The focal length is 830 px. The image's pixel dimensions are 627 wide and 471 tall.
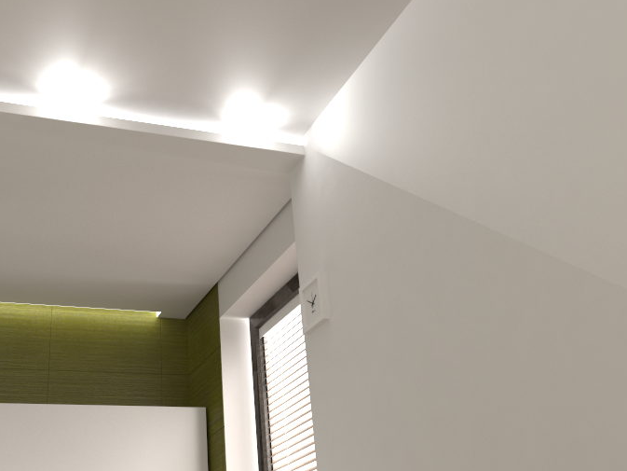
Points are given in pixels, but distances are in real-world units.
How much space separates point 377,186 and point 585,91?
939 millimetres

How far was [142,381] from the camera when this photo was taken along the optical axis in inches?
183

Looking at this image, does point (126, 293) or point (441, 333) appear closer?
point (441, 333)

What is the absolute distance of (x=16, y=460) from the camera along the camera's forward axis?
12.8ft

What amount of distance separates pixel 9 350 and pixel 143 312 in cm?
78

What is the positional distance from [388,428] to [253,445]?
1809 millimetres

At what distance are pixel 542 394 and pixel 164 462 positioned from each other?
8.90 ft

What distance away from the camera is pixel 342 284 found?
2.87 meters

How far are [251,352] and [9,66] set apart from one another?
217 cm

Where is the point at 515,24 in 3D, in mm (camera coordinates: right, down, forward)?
(516, -538, 2121)

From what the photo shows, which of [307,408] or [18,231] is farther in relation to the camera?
[307,408]

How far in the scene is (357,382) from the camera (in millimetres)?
2715

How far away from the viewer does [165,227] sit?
375cm

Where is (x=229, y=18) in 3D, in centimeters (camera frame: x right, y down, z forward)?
(-27, -69, 260)

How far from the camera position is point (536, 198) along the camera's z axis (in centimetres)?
200

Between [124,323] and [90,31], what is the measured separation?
2476 millimetres

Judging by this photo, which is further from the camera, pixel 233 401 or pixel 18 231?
pixel 233 401

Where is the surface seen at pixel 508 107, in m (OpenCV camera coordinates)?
(0.49, -0.33, 2.12)

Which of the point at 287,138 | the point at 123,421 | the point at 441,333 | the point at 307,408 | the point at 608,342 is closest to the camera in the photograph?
the point at 608,342

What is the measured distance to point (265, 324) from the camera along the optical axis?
14.0 ft

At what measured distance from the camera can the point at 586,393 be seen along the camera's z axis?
180cm

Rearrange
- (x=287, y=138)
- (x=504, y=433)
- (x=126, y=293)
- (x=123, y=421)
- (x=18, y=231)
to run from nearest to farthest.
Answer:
(x=504, y=433), (x=287, y=138), (x=18, y=231), (x=123, y=421), (x=126, y=293)

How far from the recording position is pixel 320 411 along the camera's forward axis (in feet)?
9.63
